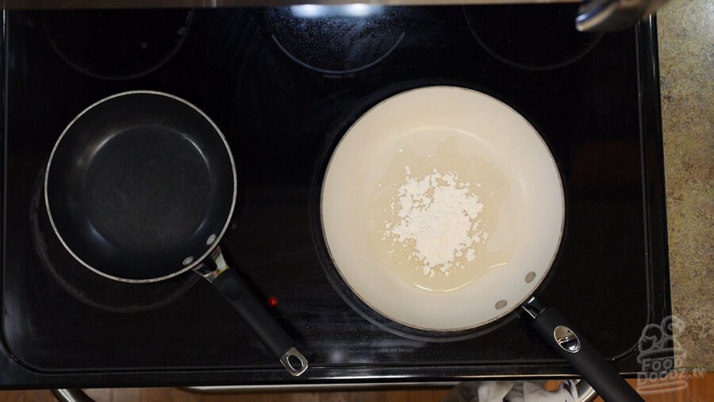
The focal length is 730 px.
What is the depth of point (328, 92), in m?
0.816
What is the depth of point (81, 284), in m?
0.794
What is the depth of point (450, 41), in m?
0.819
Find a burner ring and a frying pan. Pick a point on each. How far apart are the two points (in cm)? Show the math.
Burner ring: pixel (117, 40), depth ≈ 82.1 cm
Frying pan: pixel (154, 200), depth ≈ 80.8 cm
Gap in the image plane ≈ 18.7 cm
Depth gap = 82.1 - 80.8 = 1.3 cm
Total distance = √(gap in the image plane² + depth gap²) = √(18.7² + 1.3²) = 18.7 cm
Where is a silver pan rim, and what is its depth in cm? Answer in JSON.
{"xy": [182, 269], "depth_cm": 75.6}
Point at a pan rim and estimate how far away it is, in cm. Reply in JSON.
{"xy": [510, 306], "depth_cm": 79.1}
